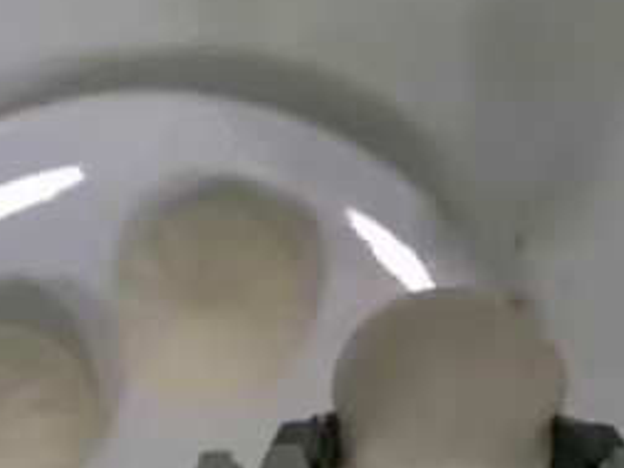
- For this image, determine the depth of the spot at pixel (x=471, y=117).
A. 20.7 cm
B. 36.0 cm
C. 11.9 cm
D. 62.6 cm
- B
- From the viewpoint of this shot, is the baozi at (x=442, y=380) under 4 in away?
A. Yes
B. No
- B
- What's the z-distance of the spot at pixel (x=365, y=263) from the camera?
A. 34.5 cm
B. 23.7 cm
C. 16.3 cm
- A
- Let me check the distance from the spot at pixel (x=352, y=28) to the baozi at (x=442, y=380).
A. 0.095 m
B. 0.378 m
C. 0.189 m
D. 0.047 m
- C
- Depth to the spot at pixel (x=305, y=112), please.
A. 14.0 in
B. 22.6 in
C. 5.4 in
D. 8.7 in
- A
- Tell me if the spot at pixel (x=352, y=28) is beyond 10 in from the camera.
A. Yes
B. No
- A
